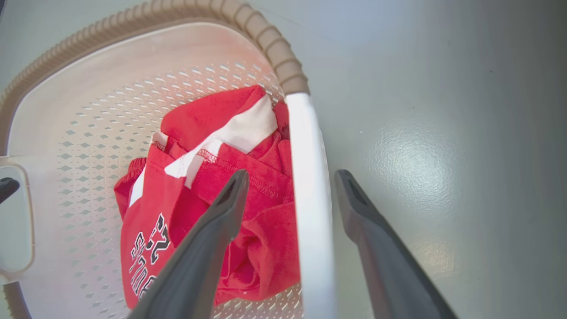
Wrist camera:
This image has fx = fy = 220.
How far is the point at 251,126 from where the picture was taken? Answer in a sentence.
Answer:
From the look of it, the point at 251,126 is 157 mm from the camera.
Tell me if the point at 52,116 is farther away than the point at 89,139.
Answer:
No
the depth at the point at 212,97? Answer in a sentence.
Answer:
The point at 212,97 lies at roughly 178 mm from the camera.
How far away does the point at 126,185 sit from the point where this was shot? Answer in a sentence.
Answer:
The point at 126,185 lies at roughly 245 mm from the camera.
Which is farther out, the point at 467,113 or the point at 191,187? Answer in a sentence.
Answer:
Depth comparison of the point at 467,113 and the point at 191,187: the farther is the point at 467,113.
